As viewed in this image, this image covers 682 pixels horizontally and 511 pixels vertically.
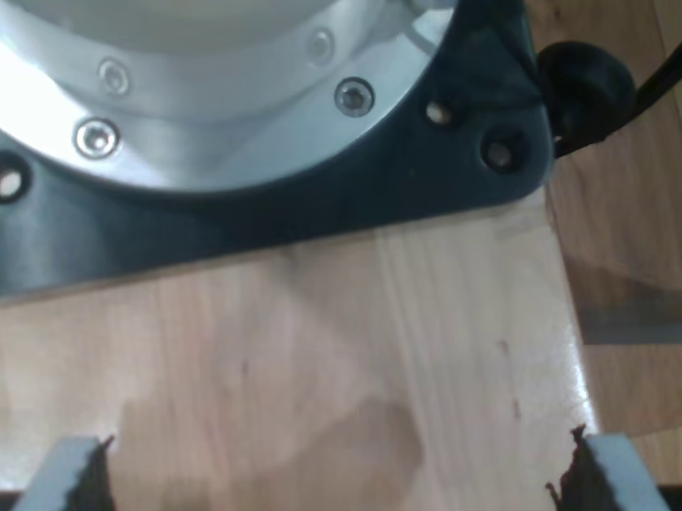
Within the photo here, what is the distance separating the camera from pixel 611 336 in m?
0.867

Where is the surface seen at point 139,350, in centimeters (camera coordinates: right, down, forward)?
(-4.4, 2.1, 17.3)

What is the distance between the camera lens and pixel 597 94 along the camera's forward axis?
17.7 centimetres

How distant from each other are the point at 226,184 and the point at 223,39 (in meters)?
0.037

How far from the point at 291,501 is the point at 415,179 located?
0.076 meters

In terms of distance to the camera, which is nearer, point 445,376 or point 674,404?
point 445,376

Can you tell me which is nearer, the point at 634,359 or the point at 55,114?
the point at 55,114

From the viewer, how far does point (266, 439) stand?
0.173 m

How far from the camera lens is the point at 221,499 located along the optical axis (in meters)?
0.171

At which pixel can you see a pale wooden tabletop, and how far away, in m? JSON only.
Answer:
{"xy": [329, 357], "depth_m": 0.176}

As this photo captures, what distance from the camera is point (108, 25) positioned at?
127 millimetres

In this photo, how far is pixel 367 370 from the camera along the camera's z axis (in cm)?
17.7

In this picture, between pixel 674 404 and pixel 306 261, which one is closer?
pixel 306 261

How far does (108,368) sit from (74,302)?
0.016 m

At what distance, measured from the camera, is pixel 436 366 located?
0.585 ft

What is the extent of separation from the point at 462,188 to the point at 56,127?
0.087m

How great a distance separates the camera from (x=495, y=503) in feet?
0.578

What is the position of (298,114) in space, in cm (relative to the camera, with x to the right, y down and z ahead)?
(-0.9, -3.0, 16.6)
